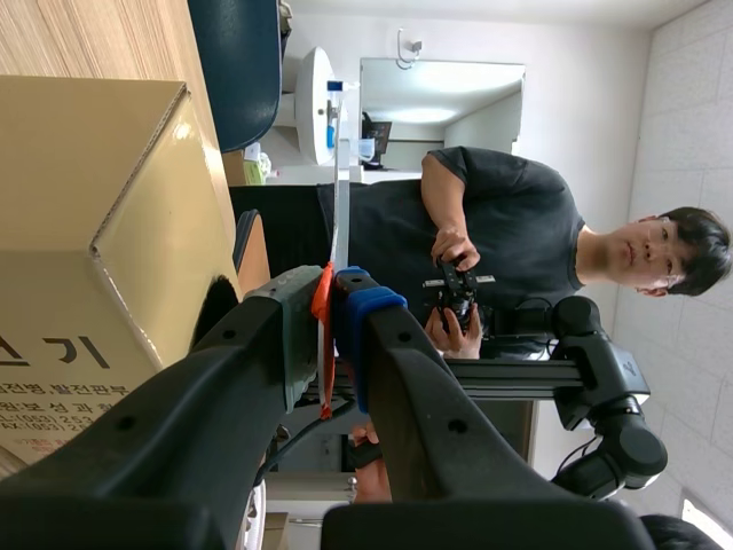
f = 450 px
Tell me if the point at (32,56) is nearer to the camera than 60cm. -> Yes.
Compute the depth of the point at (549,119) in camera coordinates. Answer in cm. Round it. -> Maybe 256cm.
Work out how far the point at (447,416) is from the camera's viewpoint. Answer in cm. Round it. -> Estimated at 7cm.
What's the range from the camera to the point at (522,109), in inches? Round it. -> Maybe 100in.
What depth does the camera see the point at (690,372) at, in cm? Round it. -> It's about 222cm away.
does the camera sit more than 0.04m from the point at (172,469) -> Yes.
